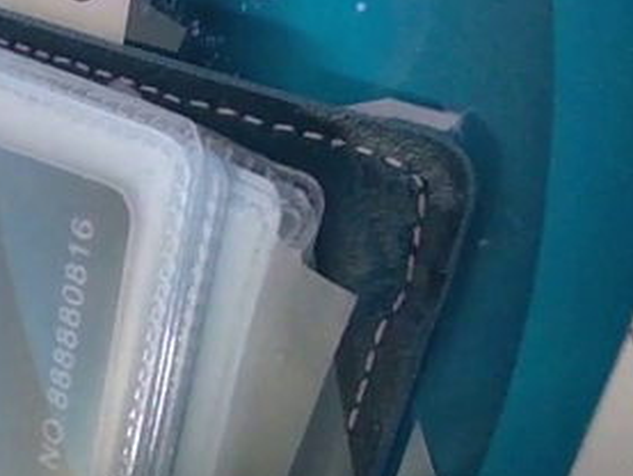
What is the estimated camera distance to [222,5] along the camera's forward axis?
9.7 centimetres

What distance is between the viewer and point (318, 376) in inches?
3.33

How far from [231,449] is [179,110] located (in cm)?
3.3

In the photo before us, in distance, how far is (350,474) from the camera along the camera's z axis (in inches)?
3.53

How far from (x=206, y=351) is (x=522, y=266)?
27 mm

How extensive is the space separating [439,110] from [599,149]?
0.013 meters

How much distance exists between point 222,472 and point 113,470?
1.1 cm

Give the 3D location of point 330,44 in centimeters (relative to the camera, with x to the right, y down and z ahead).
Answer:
(0.1, -1.7, 9.3)

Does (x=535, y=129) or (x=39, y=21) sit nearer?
(x=535, y=129)

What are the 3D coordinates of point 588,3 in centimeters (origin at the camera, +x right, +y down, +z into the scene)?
(2.0, -1.7, 8.3)

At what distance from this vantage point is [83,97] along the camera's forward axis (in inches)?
3.52

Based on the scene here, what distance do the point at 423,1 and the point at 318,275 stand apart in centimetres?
2.4

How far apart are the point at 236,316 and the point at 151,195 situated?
1.3 cm

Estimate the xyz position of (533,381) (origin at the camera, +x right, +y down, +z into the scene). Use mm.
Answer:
(18, 12, 89)

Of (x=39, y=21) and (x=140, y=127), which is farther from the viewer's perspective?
(x=39, y=21)

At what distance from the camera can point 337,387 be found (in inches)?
3.48

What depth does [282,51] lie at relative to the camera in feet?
0.312

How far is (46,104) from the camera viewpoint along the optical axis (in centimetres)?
9.1

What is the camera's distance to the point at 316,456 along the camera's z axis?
0.090 meters

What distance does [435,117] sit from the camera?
0.090 metres
